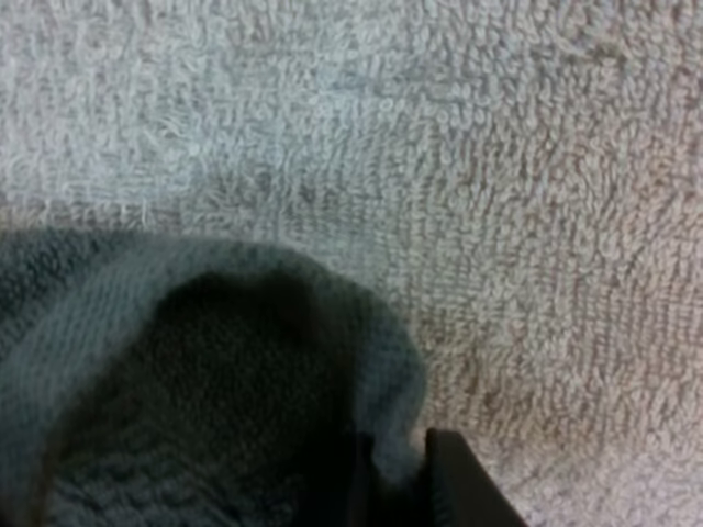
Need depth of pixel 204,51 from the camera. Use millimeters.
129mm
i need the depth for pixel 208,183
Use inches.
5.4in
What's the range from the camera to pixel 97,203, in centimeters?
13.5cm
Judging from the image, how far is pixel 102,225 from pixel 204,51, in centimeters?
4.0cm
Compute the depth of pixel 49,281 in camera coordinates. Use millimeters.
127mm
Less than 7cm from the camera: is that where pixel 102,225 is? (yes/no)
no
